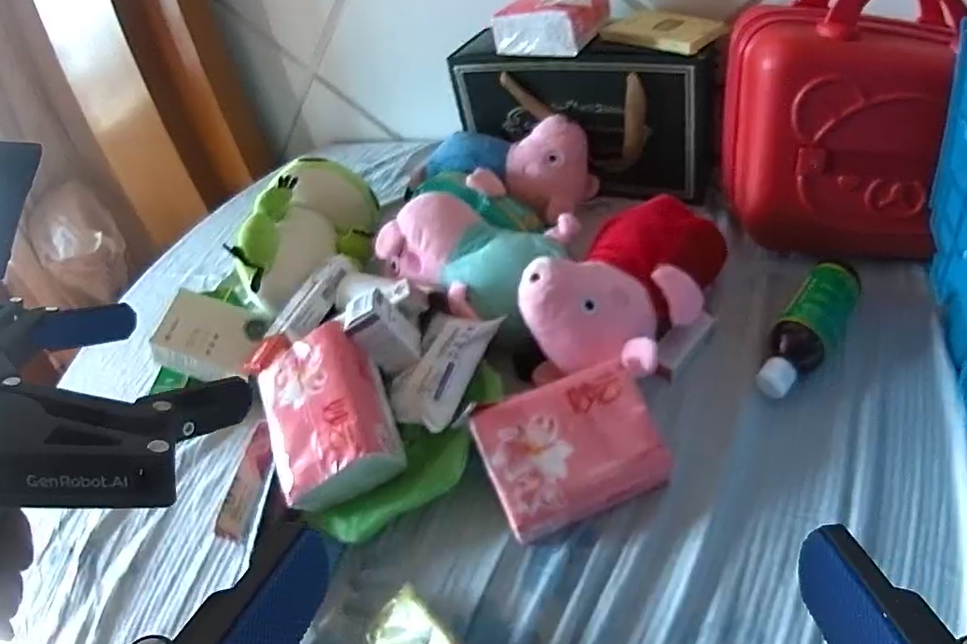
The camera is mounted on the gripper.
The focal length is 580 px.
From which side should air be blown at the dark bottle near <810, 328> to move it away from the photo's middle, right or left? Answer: left
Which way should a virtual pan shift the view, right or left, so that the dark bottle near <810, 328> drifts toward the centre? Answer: right
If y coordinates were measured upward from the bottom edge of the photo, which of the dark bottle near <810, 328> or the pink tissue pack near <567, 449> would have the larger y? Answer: the dark bottle
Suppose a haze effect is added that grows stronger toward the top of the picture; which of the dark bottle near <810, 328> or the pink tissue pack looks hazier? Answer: the dark bottle
